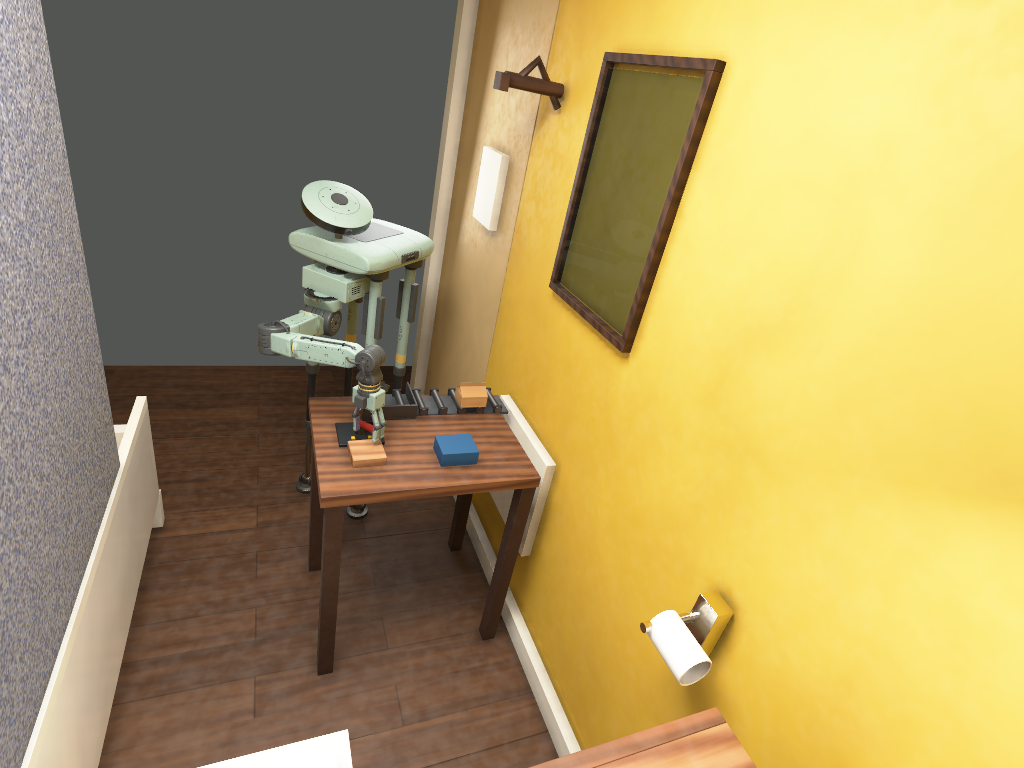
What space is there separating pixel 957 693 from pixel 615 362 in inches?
38.59

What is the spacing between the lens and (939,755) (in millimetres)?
811

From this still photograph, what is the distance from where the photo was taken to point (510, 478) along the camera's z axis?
173.2 centimetres

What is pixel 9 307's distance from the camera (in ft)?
3.176

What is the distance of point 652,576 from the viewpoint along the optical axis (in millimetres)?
1417

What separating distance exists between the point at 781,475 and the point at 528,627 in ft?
4.490

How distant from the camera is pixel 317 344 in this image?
5.276 feet

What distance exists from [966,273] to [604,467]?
1000mm

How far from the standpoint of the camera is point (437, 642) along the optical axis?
2079 millimetres

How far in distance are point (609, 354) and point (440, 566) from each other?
133.7 centimetres

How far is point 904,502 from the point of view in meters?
0.852

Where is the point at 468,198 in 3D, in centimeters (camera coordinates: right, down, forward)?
(-20.9, -89.3, 265.6)

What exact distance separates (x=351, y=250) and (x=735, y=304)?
4.312 ft

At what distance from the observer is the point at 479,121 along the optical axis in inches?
98.70

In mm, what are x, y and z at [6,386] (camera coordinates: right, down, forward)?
(-873, 4, 953)

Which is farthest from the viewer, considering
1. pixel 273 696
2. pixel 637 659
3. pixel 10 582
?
pixel 273 696

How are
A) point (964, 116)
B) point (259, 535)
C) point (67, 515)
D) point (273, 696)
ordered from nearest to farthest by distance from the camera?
point (964, 116) → point (67, 515) → point (273, 696) → point (259, 535)

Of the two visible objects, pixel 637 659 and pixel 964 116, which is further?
pixel 637 659

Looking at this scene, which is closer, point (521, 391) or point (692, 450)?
point (692, 450)

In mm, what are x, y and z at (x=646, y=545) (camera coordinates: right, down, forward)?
(350, 421, 1438)

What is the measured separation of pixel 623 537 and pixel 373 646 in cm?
108.7

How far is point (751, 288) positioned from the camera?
1.116 meters

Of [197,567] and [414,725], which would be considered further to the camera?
[197,567]
